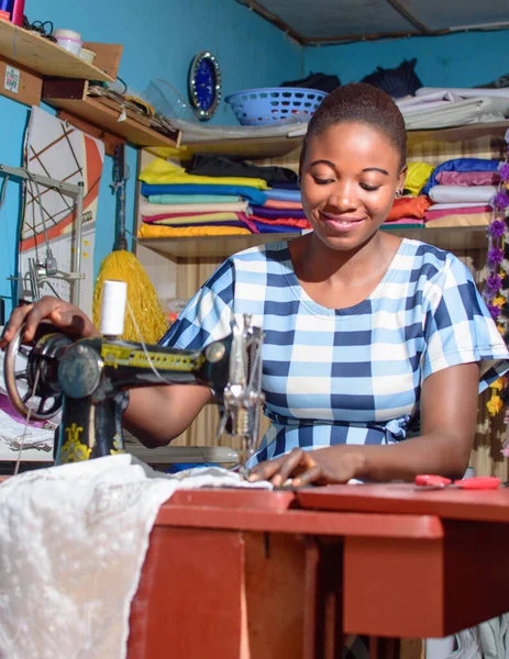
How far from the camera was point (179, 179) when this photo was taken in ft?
12.0

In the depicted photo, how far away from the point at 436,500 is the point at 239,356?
1.35 feet

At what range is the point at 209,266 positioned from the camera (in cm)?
398

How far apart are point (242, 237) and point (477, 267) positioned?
2.90 feet

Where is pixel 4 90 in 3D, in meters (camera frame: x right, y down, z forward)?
(-0.71, -0.68, 2.84)

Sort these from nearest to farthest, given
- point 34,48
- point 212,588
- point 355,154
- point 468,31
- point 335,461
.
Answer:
1. point 212,588
2. point 335,461
3. point 355,154
4. point 34,48
5. point 468,31

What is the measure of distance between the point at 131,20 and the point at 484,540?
289 cm

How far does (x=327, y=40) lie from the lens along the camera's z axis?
4.57 m

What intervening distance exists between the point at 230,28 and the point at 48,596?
11.4 feet

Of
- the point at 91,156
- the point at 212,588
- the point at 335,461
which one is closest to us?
the point at 212,588

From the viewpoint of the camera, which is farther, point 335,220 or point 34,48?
point 34,48

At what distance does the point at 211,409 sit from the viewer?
373cm

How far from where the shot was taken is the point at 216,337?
1765 millimetres

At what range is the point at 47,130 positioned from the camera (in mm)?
3004

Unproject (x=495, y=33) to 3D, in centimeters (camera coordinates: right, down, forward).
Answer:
(103, -126, 429)

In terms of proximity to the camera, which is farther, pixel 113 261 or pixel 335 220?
pixel 113 261

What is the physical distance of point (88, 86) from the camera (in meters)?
3.00

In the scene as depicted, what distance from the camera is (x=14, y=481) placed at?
114cm

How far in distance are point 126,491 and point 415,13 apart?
3499mm

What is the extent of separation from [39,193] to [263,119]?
107 cm

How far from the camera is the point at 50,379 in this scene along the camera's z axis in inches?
53.6

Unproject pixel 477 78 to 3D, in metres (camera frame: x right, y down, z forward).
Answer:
(0.95, -1.07, 4.28)

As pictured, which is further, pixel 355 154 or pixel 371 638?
pixel 355 154
